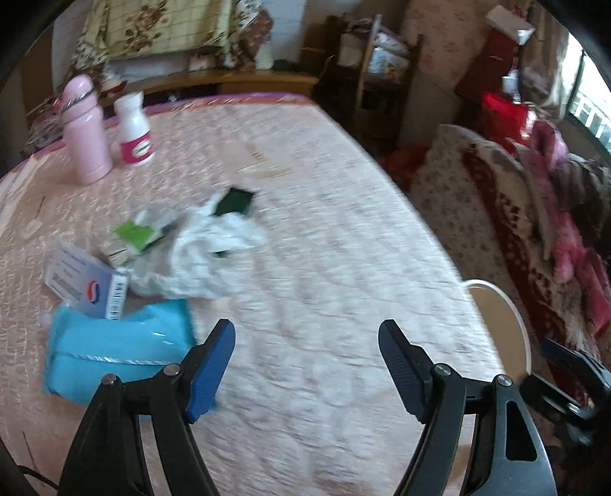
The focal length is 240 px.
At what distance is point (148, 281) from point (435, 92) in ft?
5.712

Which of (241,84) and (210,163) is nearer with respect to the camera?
(210,163)

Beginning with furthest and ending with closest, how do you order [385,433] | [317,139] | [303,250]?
[317,139]
[303,250]
[385,433]

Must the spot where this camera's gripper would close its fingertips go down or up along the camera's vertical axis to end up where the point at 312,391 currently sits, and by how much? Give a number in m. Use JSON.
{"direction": "down", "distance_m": 0.055}

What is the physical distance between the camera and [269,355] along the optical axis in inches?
6.15

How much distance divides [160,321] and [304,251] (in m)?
0.138

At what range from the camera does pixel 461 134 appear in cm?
60.9

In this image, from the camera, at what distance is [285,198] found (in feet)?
0.847

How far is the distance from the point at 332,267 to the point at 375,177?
0.193 metres

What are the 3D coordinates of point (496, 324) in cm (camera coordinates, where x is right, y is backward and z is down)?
(42.0, -37.2, 13.8)

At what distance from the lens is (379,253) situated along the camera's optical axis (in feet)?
0.764

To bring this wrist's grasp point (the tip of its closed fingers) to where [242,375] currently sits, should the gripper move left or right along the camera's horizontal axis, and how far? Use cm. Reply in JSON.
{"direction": "left", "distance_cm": 4.3}

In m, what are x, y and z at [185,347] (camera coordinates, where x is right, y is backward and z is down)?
(-0.078, -0.130, 0.055)

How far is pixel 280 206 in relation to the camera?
0.814 feet

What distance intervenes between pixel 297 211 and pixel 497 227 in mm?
664

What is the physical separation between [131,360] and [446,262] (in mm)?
313

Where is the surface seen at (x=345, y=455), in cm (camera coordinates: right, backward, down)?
(2.8, -11.8, 13.3)

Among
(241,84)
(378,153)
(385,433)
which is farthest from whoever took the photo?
(378,153)

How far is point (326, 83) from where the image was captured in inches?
49.36

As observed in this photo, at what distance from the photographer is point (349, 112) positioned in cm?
111.9

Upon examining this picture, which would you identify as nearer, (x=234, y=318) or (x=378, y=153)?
(x=234, y=318)

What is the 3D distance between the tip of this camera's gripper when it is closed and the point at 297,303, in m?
0.054

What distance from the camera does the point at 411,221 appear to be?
0.911 feet

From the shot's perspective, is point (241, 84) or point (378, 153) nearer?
point (241, 84)

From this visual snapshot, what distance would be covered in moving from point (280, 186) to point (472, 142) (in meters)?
0.736

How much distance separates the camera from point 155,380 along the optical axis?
0.062 meters

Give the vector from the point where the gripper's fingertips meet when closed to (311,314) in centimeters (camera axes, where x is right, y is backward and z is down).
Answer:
(0.5, -5.0, 0.6)
